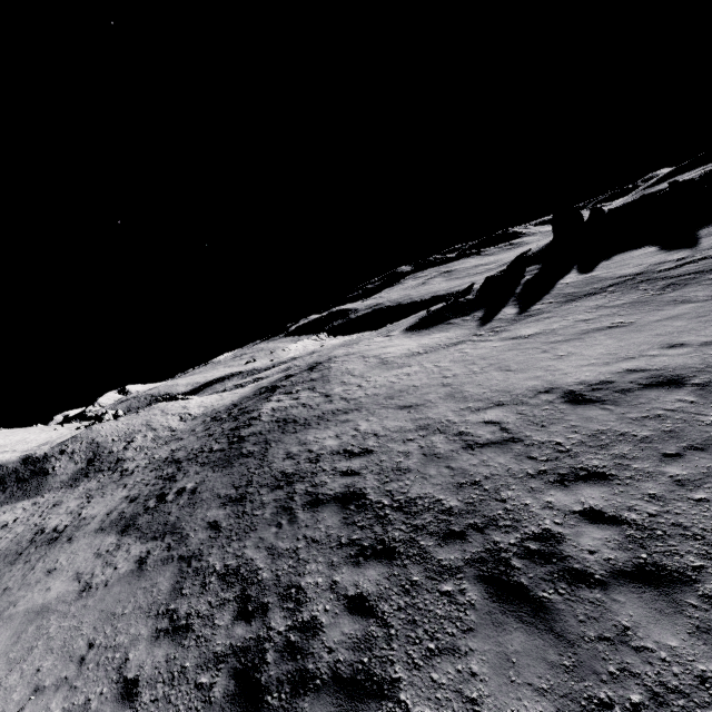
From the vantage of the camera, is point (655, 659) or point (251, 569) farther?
point (251, 569)

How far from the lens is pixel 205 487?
12.7 metres

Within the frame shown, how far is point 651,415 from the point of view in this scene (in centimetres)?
761

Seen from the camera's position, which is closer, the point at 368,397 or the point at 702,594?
the point at 702,594

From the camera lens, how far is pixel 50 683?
669cm

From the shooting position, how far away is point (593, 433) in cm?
778

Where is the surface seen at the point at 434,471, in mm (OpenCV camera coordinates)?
(1880, 2759, 8531)

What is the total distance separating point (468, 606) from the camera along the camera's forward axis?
5.14 meters

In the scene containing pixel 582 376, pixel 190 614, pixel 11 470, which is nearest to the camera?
pixel 190 614

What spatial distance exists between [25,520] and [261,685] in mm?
22545

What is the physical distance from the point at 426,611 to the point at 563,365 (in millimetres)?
9401

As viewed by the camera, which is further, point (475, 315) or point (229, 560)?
point (475, 315)

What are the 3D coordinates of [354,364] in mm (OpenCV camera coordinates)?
(-104, 521, 22250)

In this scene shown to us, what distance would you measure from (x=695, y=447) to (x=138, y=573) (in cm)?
1252

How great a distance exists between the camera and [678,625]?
4.05 metres

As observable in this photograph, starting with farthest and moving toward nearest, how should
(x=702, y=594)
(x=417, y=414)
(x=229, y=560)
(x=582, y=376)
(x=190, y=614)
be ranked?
(x=417, y=414) > (x=582, y=376) > (x=229, y=560) > (x=190, y=614) > (x=702, y=594)

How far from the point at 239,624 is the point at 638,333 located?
1438 cm

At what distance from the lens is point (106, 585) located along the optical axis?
9.06m

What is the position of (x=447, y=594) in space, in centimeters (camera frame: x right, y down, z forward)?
(140, 365, 544)

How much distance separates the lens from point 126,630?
730cm

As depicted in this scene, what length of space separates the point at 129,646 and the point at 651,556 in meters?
9.07

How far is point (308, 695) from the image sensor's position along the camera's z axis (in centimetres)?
484

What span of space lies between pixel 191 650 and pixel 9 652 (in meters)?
5.37
